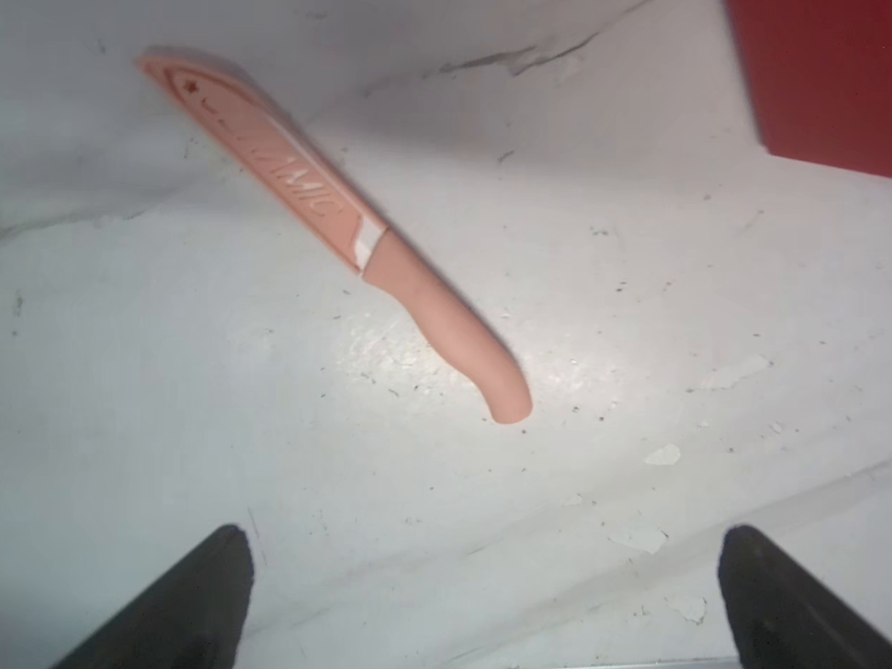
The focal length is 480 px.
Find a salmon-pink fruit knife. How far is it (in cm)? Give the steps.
Position in the image: (240, 118)
Endpoints: (325, 244), (366, 203)
Span in pixels = √((366 - 325)² + (244 - 203)²) = 58 px
Real span ≈ 2.0 cm
Distance from the camera = focal length × real span / span in pixels = 480 × 2.0 / 58 = 16.6 cm
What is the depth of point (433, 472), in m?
0.204
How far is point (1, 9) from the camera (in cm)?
13.5
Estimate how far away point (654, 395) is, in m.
0.211
